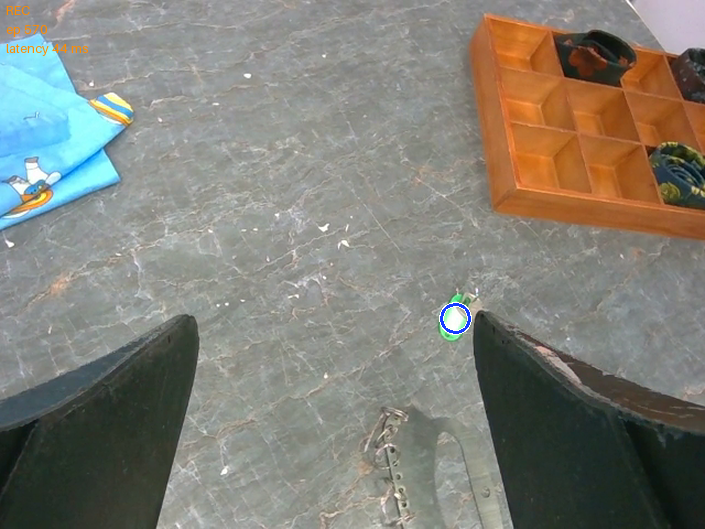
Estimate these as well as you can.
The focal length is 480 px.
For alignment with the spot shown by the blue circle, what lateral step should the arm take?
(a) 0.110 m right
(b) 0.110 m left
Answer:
a
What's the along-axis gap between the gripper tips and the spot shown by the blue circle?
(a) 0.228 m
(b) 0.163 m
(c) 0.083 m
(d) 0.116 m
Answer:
b
